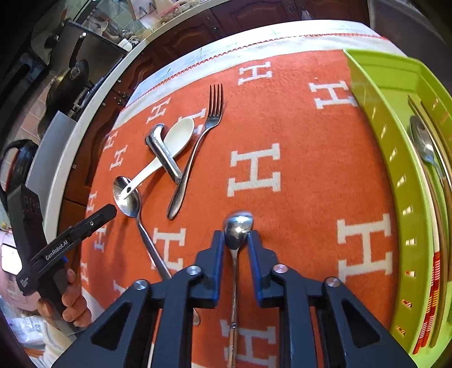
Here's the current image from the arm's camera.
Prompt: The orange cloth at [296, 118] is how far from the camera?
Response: roughly 14.3 centimeters

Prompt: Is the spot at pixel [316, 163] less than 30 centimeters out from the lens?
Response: yes

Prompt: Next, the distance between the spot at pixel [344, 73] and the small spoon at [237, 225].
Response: roughly 20.8 centimeters

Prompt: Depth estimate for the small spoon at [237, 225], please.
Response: roughly 12.6 centimeters

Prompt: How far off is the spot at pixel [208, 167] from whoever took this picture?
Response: roughly 16.6 centimeters

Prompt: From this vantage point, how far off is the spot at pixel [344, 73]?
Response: roughly 13.6 centimeters

